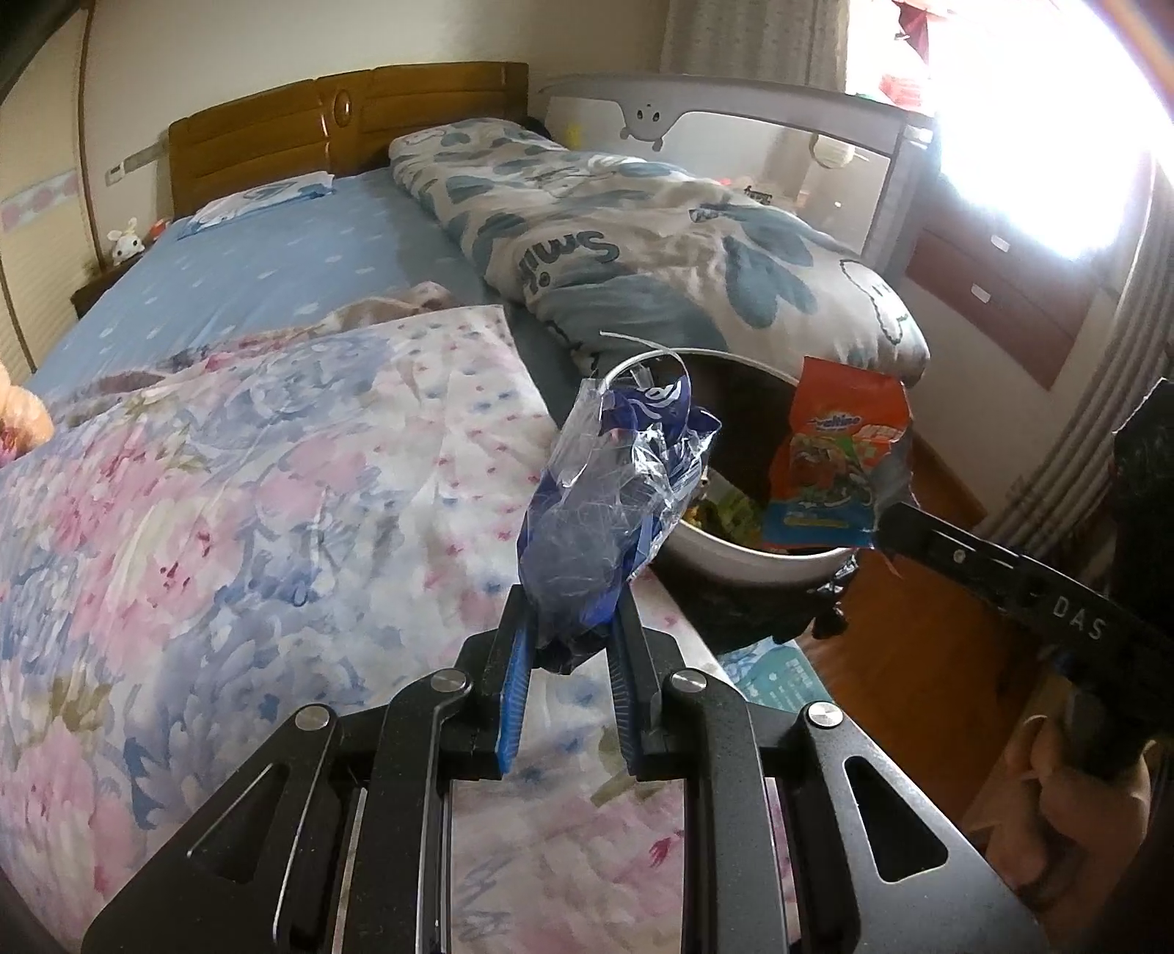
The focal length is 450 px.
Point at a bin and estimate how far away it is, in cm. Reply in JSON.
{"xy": [732, 552], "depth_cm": 20.7}
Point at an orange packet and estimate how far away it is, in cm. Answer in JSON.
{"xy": [837, 456], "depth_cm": 15.4}
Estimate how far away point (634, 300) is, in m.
0.40
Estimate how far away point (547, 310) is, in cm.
43.9
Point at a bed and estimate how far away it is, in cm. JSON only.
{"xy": [257, 287], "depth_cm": 66.3}
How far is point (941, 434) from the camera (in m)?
1.20
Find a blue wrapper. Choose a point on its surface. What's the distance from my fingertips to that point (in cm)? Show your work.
Where the fingertips would meet: pixel (564, 600), depth ≈ 13.1 cm
Blue wrapper: pixel (617, 507), depth ≈ 10.7 cm
Ahead = object depth - fingertip depth = 10.7 - 13.1 = -2.4 cm
Right of the fingertips ≈ 1.3 cm
Down from the fingertips ≈ -2.9 cm
Straight-line distance = √(ahead² + right² + down²) = √((-2.4)² + 1.3² + (-2.9)²) = 4.0 cm
